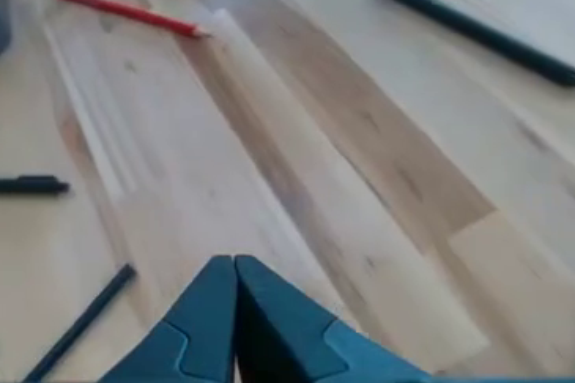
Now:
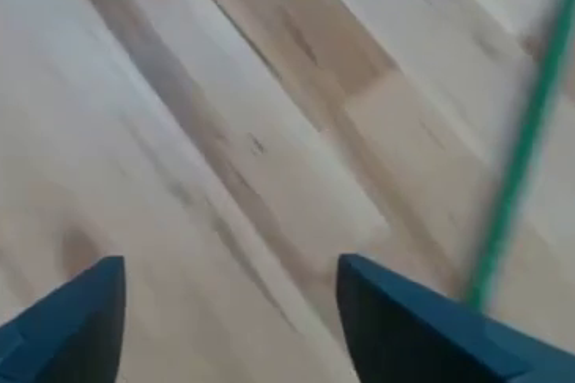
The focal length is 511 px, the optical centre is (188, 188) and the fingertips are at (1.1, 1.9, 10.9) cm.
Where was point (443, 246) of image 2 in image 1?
[549, 370]
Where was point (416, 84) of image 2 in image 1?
[514, 225]
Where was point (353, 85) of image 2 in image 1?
[457, 223]
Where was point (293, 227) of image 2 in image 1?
[398, 335]
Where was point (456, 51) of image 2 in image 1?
[552, 201]
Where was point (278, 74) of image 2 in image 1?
[391, 211]
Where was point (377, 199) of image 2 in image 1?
[477, 319]
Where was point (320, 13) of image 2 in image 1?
[430, 167]
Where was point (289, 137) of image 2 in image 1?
[397, 260]
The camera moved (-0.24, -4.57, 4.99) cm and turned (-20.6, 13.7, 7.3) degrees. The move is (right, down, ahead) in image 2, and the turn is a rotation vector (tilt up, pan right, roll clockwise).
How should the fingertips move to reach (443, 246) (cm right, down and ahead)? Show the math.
Match in image 1: (549, 370)
Lens distortion: small
Corrected for the turn = (549, 370) rotated by (20.6, -13.7, -7.3) degrees = (385, 137)
Parallax in y = 137 - 246 = -109 px
Pixels from centre = 137 - 188 = -51 px
Depth = (focal length * move down - pixels from centre * move ahead) / parallax = (511 * (-4.57) - (-51) * 4.99) / (-109) = (-2335.27 - (-254.49)) / (-109) = -2080.78 / (-109) = 19.1 cm
Right of the camera = (x - centre x) * depth / focal length = (443 - 188) * 19.1 / 511 = 9.5 cm
Down from the camera = (y - centre y) * depth / focal length = (246 - 188) * 19.1 / 511 = 2.2 cm
Offset = (right, down, depth) - fingertips = (9.5, 2.2, 19.1) - (1.1, 1.9, 10.9) = (8.4, 0.3, 8.2) cm
If I closed now, would that point be between the fingertips? no
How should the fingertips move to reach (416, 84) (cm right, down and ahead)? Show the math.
Match in image 1: (514, 225)
Lens distortion: small
Corrected for the turn = (514, 225) rotated by (20.6, -13.7, -7.3) degrees = (364, 11)
Parallax in y = 11 - 84 = -73 px
Pixels from centre = 11 - 188 = -177 px
Depth = (focal length * move down - pixels from centre * move ahead) / parallax = (511 * (-4.57) - (-177) * 4.99) / (-73) = (-2335.27 - (-883.23)) / (-73) = -1452.04 / (-73) = 19.9 cm
Right of the camera = (x - centre x) * depth / focal length = (416 - 188) * 19.9 / 511 = 8.9 cm
Down from the camera = (y - centre y) * depth / focal length = (84 - 188) * 19.9 / 511 = -4.1 cm
Offset = (right, down, depth) - fingertips = (8.9, -4.1, 19.9) - (1.1, 1.9, 10.9) = (7.8, -6.0, 9.0) cm
If I closed now, would that point be between the fingertips? no
